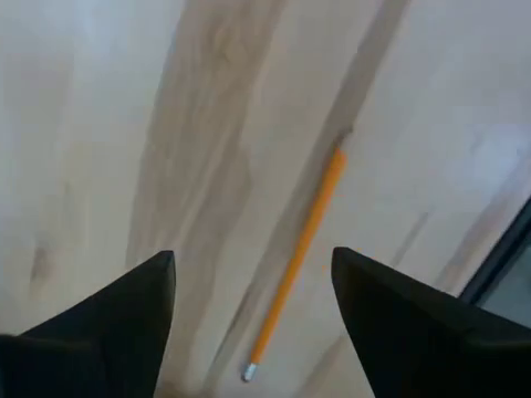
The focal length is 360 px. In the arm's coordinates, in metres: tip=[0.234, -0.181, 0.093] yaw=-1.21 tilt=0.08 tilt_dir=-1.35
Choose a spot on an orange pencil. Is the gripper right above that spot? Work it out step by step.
Orange pencil: at (334, 170)
Going straight down, the gripper lands at: (223, 172)
Gap right in the image ≈ 0.064 m
Gap up in the image ≈ 0.000 m
Image right, in the arm's axes = (cos(yaw), sin(yaw)) = (cos(-1.21), sin(-1.21)) = (0.353, -0.936)
Image up, in the arm's axes = (-sin(yaw), cos(yaw)) = (0.936, 0.353)
Move = gap right × image right + gap up × image up = 0.064 × (0.353, -0.936) + 0.000 × (0.936, 0.353) = (0.023, -0.060) m
Goal = tip + move = (0.234, -0.181) + (0.023, -0.060) = (0.257, -0.241) m
Distance to move = √(0.023² + (-0.060)²) = 0.064 m
Lined up (within 0.02 m)? 0.064 ≥ 0.02, so no
